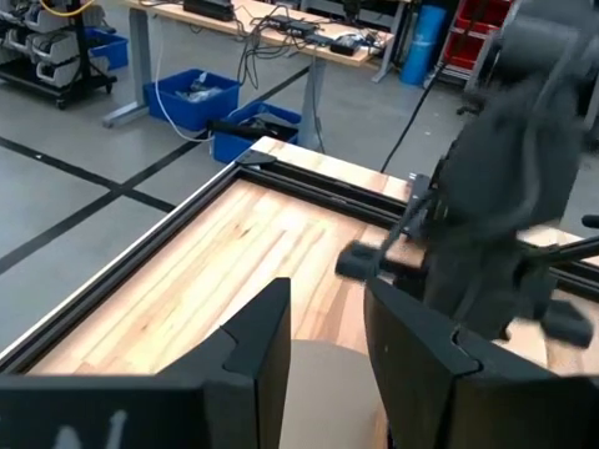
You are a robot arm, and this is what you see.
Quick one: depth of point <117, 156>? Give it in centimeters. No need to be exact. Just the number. 230
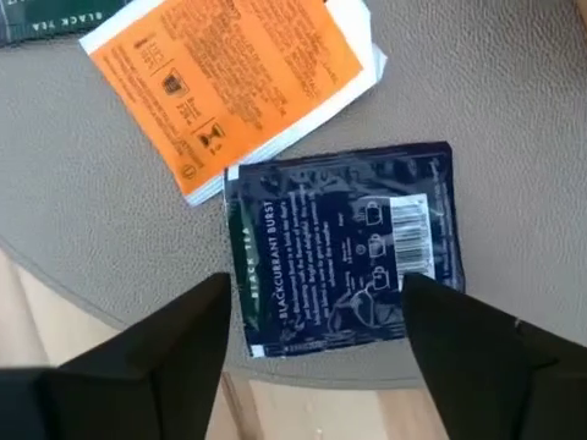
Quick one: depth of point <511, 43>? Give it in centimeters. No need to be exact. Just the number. 13
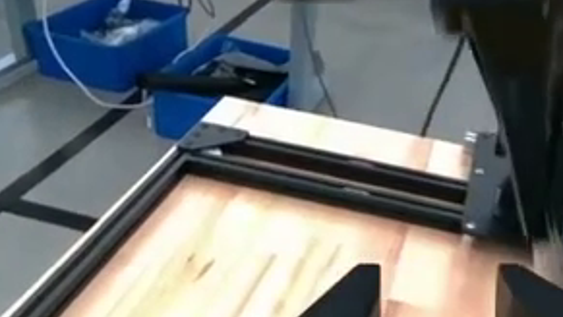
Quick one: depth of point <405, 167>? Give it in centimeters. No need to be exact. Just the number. 69
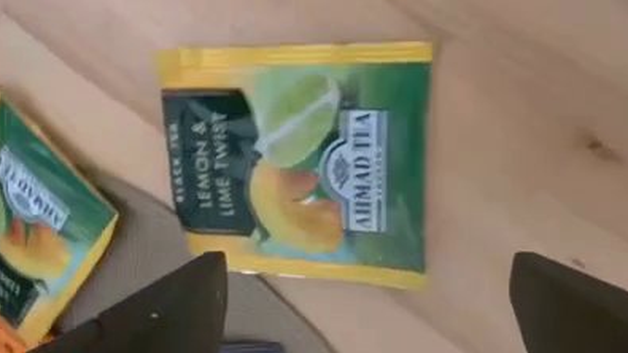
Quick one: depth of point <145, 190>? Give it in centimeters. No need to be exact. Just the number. 17
